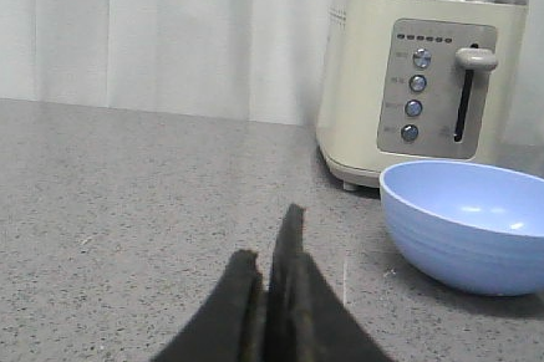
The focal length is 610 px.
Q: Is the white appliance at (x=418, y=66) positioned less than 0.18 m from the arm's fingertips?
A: no
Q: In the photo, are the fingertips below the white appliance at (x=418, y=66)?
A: yes
